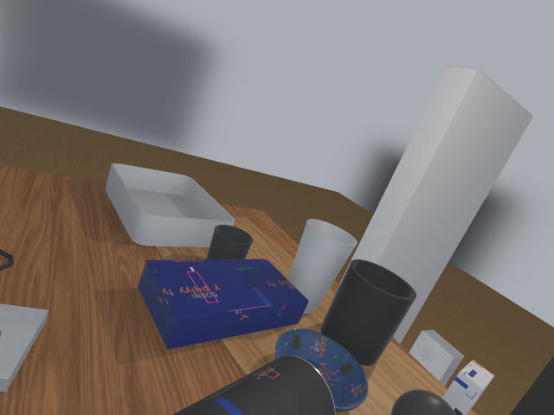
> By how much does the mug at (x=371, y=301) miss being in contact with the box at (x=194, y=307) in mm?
30
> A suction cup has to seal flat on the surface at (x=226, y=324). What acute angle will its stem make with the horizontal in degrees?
0
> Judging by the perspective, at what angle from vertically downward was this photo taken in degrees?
74
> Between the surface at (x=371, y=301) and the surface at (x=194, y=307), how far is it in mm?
188
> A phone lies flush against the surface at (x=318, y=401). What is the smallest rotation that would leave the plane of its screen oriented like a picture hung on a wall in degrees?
56
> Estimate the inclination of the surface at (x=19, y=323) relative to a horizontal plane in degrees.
0
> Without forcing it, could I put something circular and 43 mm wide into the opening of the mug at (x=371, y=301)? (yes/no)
yes
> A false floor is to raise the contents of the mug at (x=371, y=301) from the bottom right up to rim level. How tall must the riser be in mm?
92
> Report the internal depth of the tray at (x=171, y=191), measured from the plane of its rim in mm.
43
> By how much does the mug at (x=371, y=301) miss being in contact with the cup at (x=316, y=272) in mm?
9
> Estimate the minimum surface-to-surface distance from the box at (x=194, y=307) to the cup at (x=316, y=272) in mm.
8
